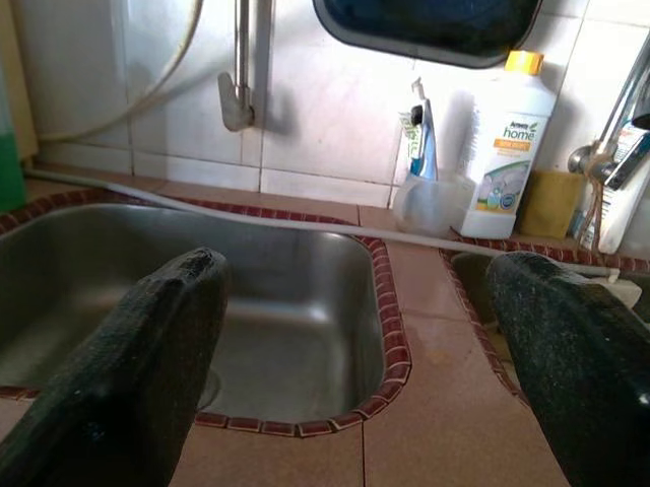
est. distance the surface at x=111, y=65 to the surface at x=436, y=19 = 42.3 cm
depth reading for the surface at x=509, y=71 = 48.9 cm
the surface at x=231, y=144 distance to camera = 57.8 cm
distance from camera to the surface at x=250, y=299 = 57.0 cm
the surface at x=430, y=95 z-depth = 54.4 cm
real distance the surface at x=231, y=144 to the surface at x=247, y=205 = 9.7 cm
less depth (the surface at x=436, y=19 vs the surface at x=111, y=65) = the surface at x=436, y=19
